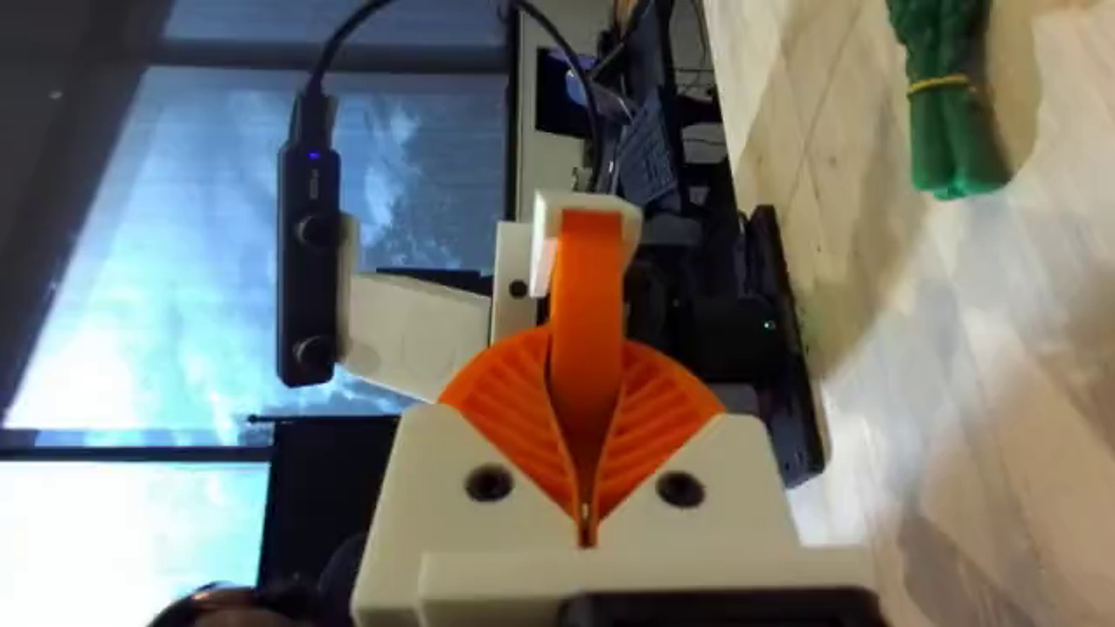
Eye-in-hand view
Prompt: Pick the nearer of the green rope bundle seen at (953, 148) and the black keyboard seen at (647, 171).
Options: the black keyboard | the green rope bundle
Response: the green rope bundle

